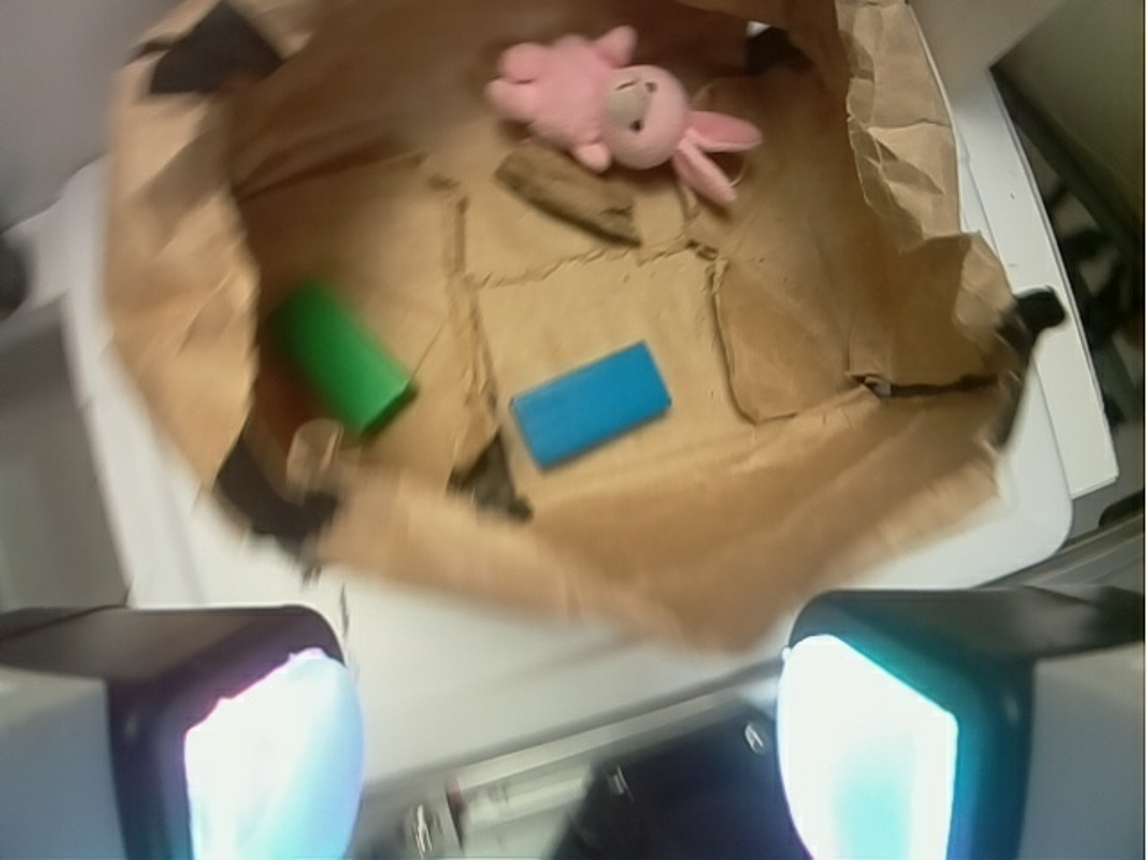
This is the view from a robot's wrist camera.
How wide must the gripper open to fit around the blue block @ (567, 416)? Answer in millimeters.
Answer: 32
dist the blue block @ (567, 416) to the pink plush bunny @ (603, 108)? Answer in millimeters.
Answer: 122
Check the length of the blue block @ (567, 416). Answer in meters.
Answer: 0.062
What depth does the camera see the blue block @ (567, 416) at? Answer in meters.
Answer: 0.243
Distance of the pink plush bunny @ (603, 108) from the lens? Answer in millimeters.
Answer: 227
